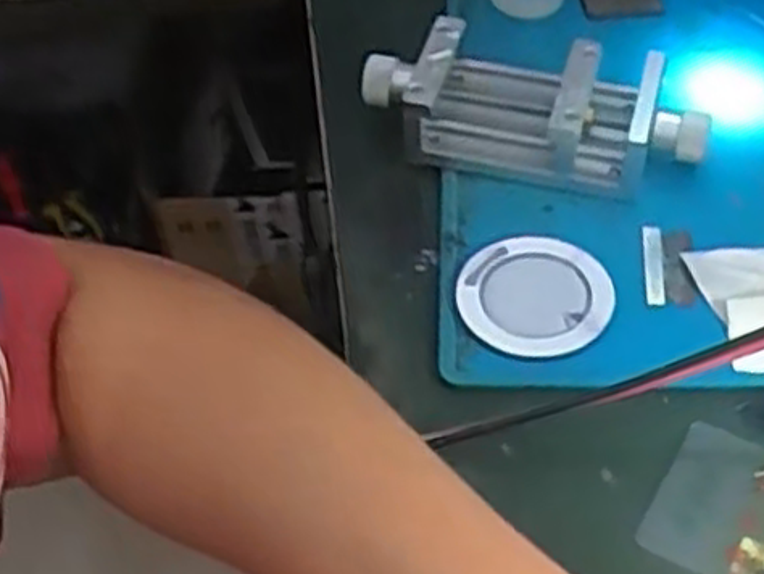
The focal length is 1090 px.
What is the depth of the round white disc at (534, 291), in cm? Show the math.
Edges: (454, 297), (616, 297)
True size ≈ 6.0 cm
Size in pixels = 616 - 454 = 162 px
Depth = focal length × true size / size in pixels = 1090 × 6.0 / 162 = 40.4 cm
